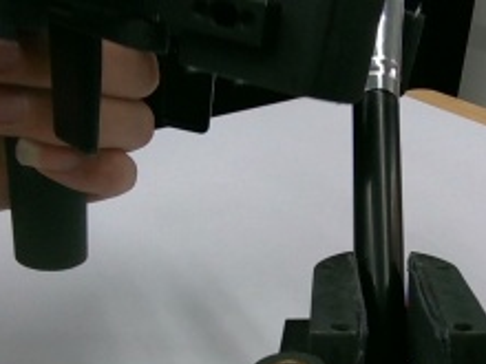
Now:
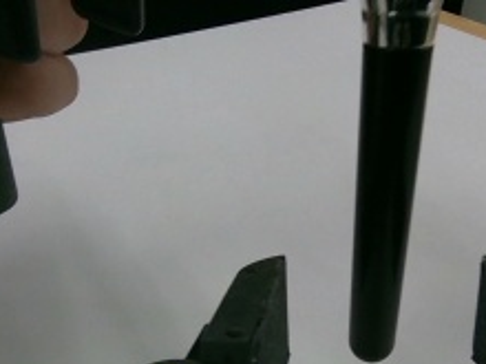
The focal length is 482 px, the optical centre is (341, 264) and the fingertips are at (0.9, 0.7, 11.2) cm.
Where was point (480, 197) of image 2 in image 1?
[470, 268]
